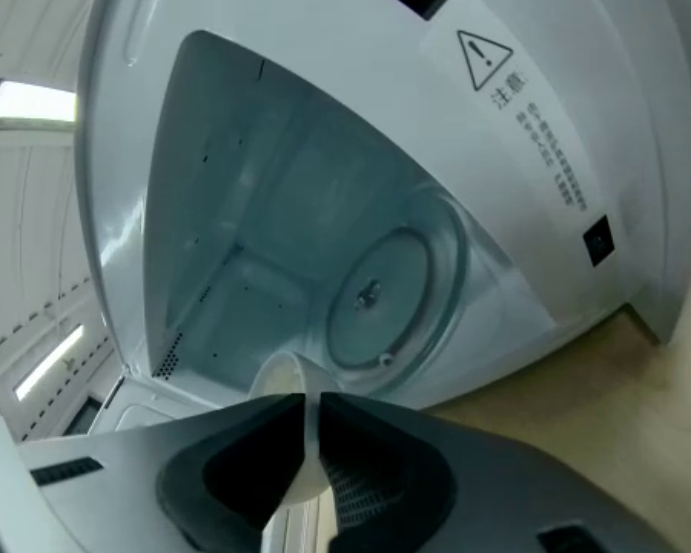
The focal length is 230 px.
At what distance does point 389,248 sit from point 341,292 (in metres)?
0.095

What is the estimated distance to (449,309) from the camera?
6.44 inches

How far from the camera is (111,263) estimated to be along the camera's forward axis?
0.255ft

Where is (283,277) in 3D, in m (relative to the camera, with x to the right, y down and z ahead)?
(-0.112, 0.002, 0.406)

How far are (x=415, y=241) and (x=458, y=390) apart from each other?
14.9 cm

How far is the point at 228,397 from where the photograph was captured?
0.746 ft

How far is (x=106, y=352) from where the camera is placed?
108.60 inches

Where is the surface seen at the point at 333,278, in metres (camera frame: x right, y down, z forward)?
(-0.018, 0.004, 0.372)

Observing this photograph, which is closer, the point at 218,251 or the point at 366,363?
the point at 366,363

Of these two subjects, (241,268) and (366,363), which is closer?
(366,363)

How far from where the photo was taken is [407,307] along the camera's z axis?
20.3cm

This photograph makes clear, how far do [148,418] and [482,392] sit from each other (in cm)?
30.6

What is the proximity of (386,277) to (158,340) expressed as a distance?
0.763 ft

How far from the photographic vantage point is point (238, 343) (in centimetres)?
28.9

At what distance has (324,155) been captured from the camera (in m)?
0.291

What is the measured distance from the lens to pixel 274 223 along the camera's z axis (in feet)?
1.198
